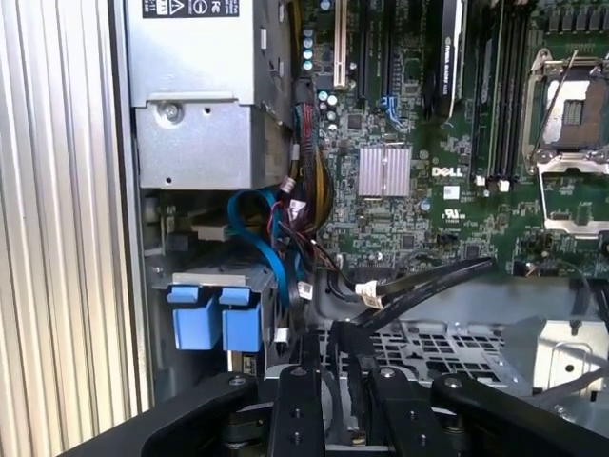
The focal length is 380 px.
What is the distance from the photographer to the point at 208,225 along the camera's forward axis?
271 mm

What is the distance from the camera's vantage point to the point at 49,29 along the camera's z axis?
1.173ft

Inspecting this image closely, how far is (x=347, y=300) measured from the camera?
34.8 centimetres

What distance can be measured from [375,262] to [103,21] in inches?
13.51

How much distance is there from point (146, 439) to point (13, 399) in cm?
48.4

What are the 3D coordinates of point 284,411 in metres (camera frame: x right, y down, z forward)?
(-0.005, 0.043, 0.090)

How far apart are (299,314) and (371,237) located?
123 mm

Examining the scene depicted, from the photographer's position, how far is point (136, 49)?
190 millimetres

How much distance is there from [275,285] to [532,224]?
0.778 ft

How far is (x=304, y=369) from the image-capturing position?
0.114 meters

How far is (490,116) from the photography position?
0.953ft

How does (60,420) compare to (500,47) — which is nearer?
(500,47)

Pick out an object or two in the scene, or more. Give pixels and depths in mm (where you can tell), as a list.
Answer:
- black disk wire (419, 282)
- blue cable (269, 254)
- perforated drive cage (428, 344): 340 mm

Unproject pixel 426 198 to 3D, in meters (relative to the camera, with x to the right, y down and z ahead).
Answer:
(0.108, -0.030, 0.333)

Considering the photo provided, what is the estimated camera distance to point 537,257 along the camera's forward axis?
1.094 feet

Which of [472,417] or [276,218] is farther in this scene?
[276,218]

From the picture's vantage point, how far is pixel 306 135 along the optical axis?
0.260 metres

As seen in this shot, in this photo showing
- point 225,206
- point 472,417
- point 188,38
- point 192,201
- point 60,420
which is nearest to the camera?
point 472,417
